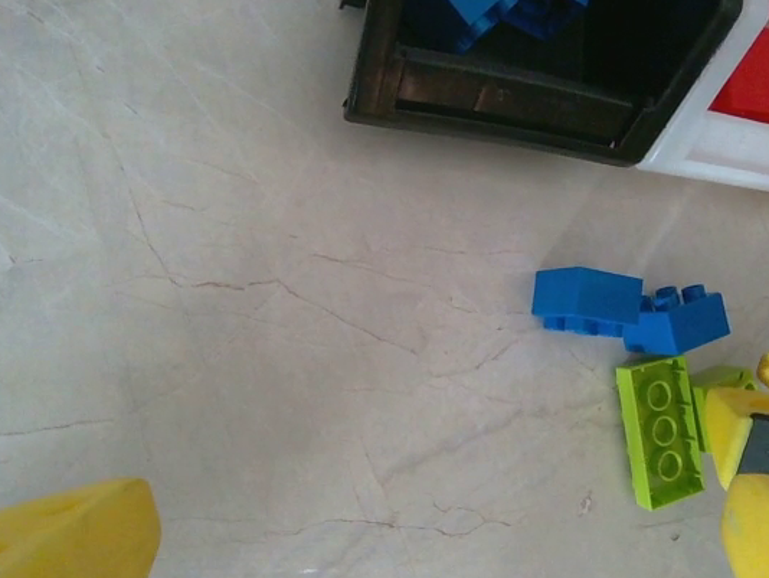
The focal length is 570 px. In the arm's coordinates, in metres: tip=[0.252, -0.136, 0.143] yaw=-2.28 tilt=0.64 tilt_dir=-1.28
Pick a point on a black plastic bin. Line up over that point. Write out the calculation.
Black plastic bin: at (594, 92)
Where the gripper would land: (307, 412)
Gap right in the image ~ 0.092 m
Gap up in the image ~ 0.114 m
Image right, in the arm's axes = (cos(yaw), sin(yaw)) = (cos(-2.28), sin(-2.28)) = (-0.651, -0.759)
Image up, in the arm's axes = (-sin(yaw), cos(yaw)) = (0.759, -0.651)
Move = gap right * image right + gap up * image up = 0.092 * (-0.651, -0.759) + 0.114 * (0.759, -0.651) = (0.027, -0.144) m
Goal = tip + move = (0.252, -0.136) + (0.027, -0.144) = (0.279, -0.280) m
Length of the move = sqrt(0.027**2 + (-0.144)**2) = 0.147 m
Lined up before the move (within 0.02 m)? 0.147 >= 0.02, so no
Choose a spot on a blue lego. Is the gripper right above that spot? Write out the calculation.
Blue lego: at (578, 299)
Where the gripper would land: (307, 412)
Gap right in the image ~ 0.095 m
Gap up in the image ~ 0.042 m
Image right, in the arm's axes = (cos(yaw), sin(yaw)) = (cos(-2.28), sin(-2.28)) = (-0.651, -0.759)
Image up, in the arm's axes = (-sin(yaw), cos(yaw)) = (0.759, -0.651)
Move = gap right * image right + gap up * image up = 0.095 * (-0.651, -0.759) + 0.042 * (0.759, -0.651) = (-0.030, -0.099) m
Goal = tip + move = (0.252, -0.136) + (-0.030, -0.099) = (0.222, -0.235) m
Length of the move = sqrt((-0.030)**2 + (-0.099)**2) = 0.103 m
Lined up (within 0.02 m)? 0.103 >= 0.02, so no
